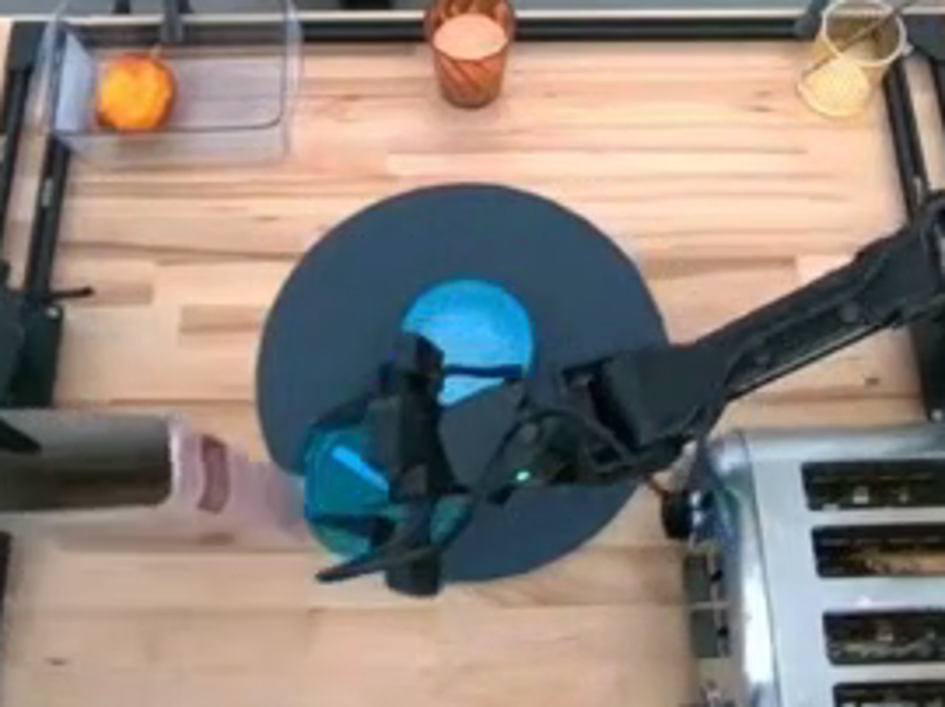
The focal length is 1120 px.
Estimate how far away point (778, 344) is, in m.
0.69
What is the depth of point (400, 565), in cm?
73.1
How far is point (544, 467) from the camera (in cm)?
67.8
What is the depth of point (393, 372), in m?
0.81
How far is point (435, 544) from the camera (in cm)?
75.9
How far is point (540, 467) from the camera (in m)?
0.67
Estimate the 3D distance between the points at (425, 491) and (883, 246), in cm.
32.0
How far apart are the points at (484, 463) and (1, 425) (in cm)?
29.9
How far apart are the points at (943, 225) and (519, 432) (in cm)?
30.4
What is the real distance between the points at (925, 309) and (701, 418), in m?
0.15
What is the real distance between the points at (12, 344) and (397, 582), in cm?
28.7
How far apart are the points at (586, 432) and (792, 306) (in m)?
0.15
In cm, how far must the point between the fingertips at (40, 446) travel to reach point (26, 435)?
2.0
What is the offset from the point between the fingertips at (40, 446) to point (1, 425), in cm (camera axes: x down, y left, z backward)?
-2.1, 1.0, 3.5
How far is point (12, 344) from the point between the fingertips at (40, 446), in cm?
12.2
